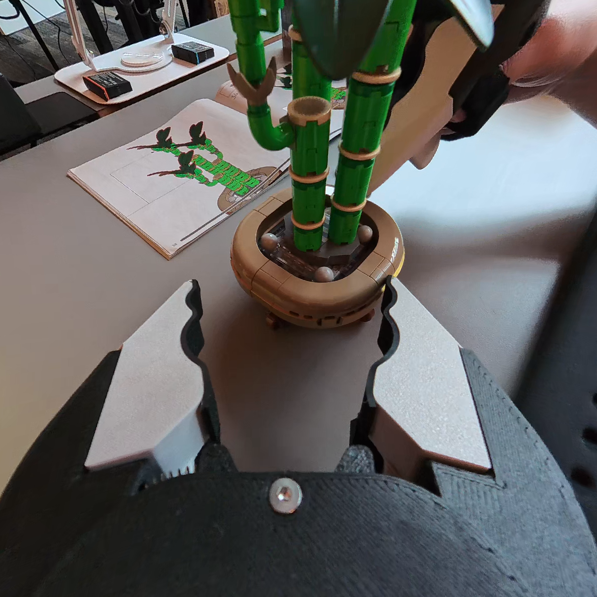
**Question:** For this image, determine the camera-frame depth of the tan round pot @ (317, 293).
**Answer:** I'd estimate 140mm.

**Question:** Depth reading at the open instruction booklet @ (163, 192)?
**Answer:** Close to 265mm.

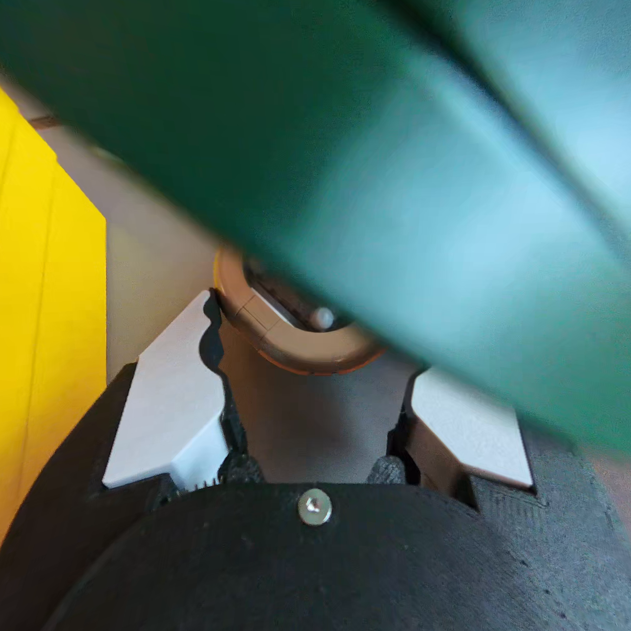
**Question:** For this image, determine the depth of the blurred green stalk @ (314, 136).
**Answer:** I'd estimate 33mm.

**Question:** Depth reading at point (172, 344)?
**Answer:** Close to 95mm.

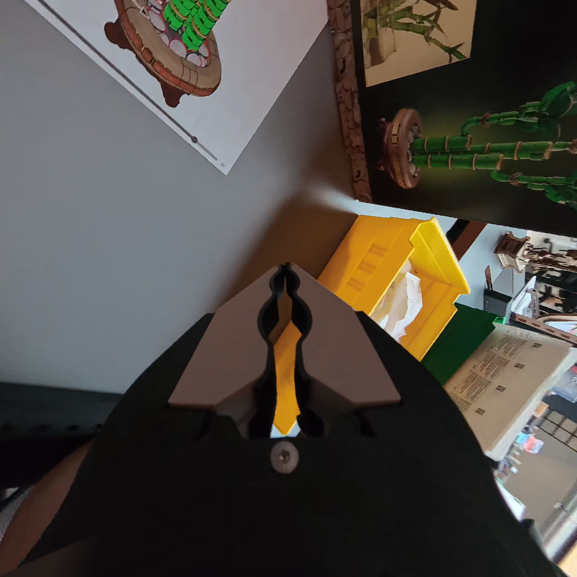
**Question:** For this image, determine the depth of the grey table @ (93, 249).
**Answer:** I'd estimate 191mm.

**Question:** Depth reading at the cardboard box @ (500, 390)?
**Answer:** Close to 415mm.

